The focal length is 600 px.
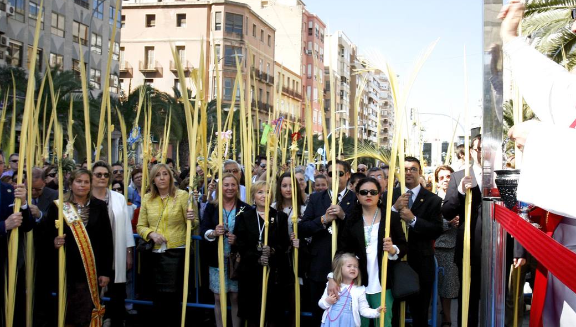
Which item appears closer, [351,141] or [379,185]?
[379,185]

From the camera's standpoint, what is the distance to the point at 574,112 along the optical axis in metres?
1.85

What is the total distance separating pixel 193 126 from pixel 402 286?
2.29 m

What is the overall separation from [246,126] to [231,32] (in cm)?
4810

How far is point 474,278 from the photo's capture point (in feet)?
16.9

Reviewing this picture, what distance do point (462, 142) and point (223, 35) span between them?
126ft

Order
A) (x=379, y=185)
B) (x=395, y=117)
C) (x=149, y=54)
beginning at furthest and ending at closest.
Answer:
1. (x=149, y=54)
2. (x=379, y=185)
3. (x=395, y=117)

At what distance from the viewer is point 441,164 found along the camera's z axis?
814cm

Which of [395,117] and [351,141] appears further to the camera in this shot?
[351,141]

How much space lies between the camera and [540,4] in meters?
11.5

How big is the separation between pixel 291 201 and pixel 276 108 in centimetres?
99

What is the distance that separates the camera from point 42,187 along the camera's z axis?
6931 mm

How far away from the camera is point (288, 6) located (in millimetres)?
68839

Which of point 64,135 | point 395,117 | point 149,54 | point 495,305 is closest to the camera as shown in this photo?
point 495,305

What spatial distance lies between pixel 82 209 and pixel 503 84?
14.2 feet

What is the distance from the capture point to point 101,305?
17.7 feet

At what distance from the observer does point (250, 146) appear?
546 centimetres

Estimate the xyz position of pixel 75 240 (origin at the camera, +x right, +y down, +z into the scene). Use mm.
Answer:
(-1819, 665, 5177)

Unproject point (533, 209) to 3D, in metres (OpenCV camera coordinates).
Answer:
(0.86, 0.16, 2.08)

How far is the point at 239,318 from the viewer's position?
18.9 ft

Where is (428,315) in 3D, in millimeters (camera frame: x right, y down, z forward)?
(1274, 1381, 5369)

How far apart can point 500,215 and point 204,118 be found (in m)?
3.58
